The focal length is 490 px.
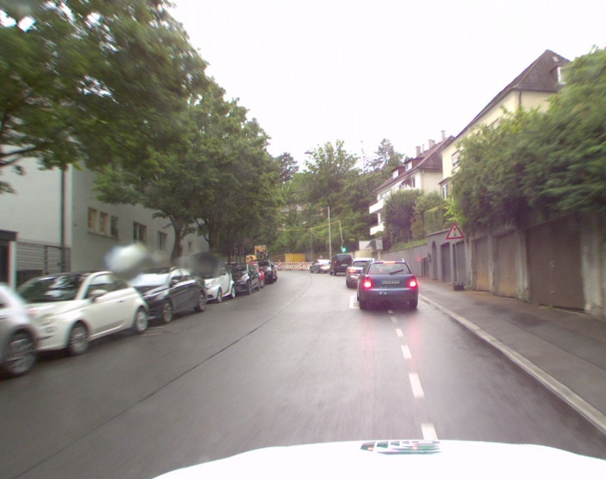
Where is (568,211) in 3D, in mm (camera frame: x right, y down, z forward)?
(5807, -614, 9779)

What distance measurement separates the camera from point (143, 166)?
48.6 ft

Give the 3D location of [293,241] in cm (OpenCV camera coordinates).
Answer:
(-79, 37, 7732)

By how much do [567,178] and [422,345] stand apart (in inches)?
160

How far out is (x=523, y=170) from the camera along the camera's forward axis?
9.54 meters

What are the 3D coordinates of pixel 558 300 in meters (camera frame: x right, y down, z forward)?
(6.12, 1.43, 10.67)

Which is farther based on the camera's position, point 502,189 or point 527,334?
point 502,189

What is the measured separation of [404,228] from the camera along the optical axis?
42320 millimetres

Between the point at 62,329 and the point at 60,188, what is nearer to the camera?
the point at 62,329

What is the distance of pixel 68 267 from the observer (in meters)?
21.1

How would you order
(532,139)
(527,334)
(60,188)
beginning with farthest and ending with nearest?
(60,188), (532,139), (527,334)

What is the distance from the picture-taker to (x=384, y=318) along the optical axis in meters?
11.8

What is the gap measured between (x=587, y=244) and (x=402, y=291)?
17.5 feet

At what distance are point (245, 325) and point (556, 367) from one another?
7.36 m

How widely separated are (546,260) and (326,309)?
6.33 m

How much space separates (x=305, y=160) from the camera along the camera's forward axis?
3142 inches

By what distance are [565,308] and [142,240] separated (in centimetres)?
2452

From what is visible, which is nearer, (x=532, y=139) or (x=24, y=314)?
(x=24, y=314)

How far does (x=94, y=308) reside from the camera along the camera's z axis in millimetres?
10114

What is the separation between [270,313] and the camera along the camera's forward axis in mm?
13750

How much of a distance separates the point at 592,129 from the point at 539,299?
18.4 ft

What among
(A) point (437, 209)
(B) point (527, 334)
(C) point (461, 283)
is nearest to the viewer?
(B) point (527, 334)

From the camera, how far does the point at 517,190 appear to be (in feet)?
33.3
